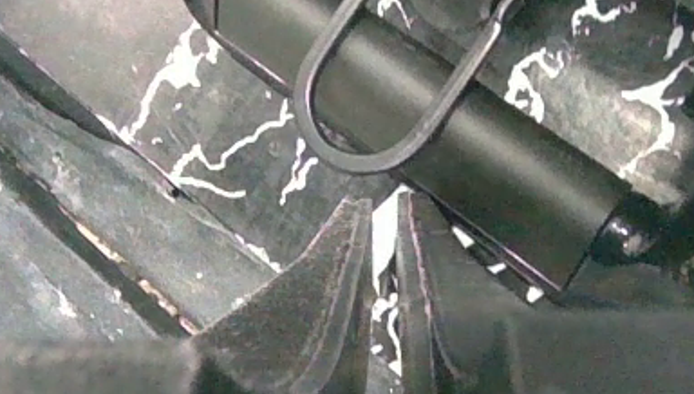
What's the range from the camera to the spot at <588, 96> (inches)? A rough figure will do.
The depth of the spot at <588, 96> is 6 in.
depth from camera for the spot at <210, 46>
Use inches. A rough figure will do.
From where the picture was taken, the spot at <210, 46> is about 7 in away.
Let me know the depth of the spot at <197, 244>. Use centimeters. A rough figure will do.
Relative to the camera, the spot at <197, 244> sits at a depth of 19 cm.
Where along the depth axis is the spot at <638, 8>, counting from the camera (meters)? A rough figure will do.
The spot at <638, 8> has a depth from the camera of 0.14 m.
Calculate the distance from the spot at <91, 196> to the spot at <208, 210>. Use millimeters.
The vector from the spot at <91, 196> to the spot at <208, 210> has a length of 36 mm.
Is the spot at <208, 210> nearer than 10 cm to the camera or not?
no
